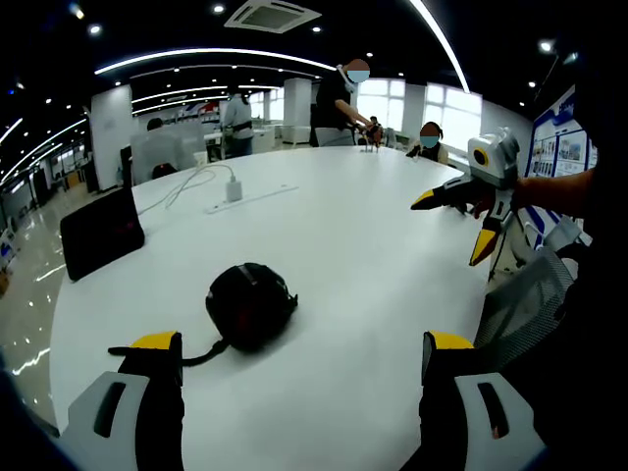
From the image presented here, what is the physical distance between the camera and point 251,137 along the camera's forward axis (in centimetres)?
249.9

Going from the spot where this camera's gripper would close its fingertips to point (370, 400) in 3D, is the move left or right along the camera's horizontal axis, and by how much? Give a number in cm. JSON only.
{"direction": "right", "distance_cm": 6.2}

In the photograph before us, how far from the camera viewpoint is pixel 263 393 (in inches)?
6.72

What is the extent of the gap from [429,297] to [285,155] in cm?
108.8

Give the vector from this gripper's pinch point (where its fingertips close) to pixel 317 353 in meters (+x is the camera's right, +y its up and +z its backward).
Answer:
(0.007, -0.075, -0.100)

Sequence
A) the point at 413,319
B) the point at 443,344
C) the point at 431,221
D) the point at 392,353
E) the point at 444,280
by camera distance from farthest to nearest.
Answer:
the point at 431,221 → the point at 444,280 → the point at 413,319 → the point at 392,353 → the point at 443,344

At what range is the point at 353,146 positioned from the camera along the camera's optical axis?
1.67 metres

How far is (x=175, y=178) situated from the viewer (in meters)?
0.79

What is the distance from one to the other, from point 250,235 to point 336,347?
10.99 inches

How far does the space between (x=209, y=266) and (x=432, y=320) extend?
0.37 m

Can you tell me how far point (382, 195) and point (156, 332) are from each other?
26.83 inches

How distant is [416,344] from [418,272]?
150mm

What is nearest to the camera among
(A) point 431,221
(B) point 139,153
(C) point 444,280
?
(C) point 444,280

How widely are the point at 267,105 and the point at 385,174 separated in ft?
21.30

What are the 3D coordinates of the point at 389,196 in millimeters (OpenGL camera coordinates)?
(267, 140, -644)

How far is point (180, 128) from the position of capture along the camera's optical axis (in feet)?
2.96

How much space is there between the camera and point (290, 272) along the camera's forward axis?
0.33 meters

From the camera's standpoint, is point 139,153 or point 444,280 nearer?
point 444,280

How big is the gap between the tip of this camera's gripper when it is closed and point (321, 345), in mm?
130

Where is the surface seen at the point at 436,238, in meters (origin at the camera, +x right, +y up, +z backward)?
(0.306, 0.000, -0.431)

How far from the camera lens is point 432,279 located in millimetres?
316

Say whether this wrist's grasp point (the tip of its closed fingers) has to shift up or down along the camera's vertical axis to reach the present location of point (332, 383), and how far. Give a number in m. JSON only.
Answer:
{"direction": "down", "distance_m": 0.098}

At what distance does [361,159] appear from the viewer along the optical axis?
117.3cm

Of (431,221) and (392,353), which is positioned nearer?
(392,353)

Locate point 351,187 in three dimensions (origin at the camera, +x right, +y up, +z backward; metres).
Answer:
(0.147, 0.174, -0.684)

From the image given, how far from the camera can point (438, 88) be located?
3447 mm

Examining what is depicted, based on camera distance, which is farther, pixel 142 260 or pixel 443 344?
pixel 142 260
